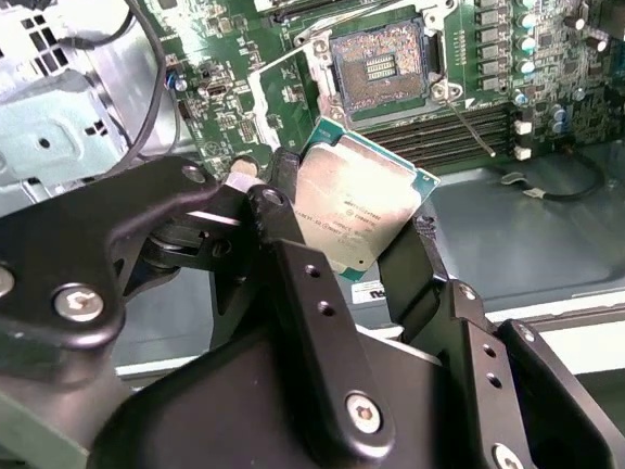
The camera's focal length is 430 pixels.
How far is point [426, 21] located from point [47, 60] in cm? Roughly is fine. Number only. 24
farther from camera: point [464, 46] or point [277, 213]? point [464, 46]
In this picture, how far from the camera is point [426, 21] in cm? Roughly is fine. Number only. 26
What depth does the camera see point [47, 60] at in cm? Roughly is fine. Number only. 27
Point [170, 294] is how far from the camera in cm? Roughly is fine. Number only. 30
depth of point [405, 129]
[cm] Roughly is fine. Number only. 30
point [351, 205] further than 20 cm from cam no
